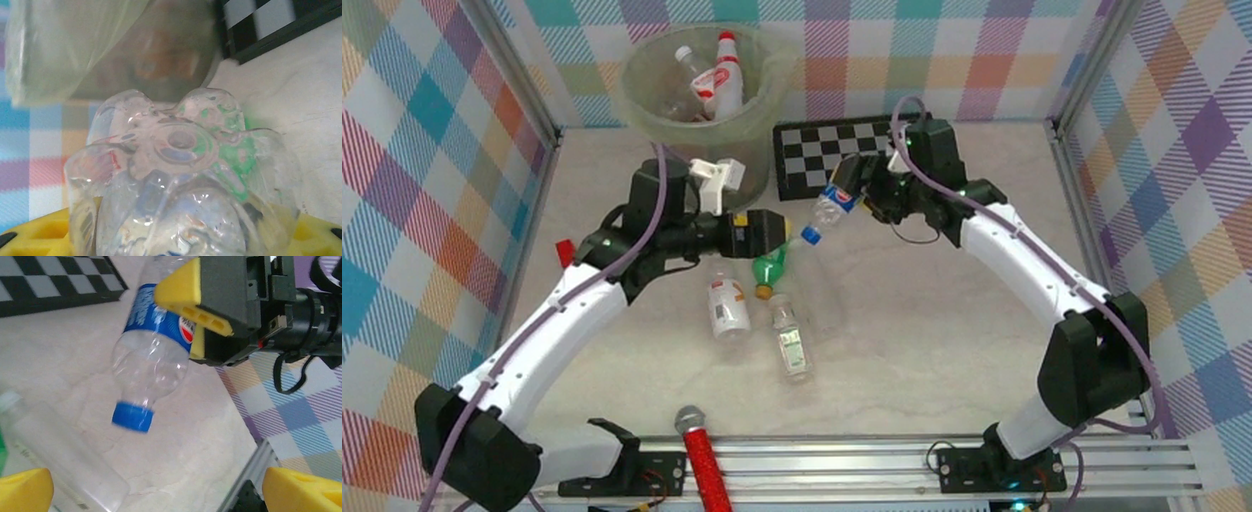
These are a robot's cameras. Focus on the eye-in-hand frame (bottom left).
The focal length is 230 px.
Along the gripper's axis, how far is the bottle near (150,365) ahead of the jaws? 3.6in
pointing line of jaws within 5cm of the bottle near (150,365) yes
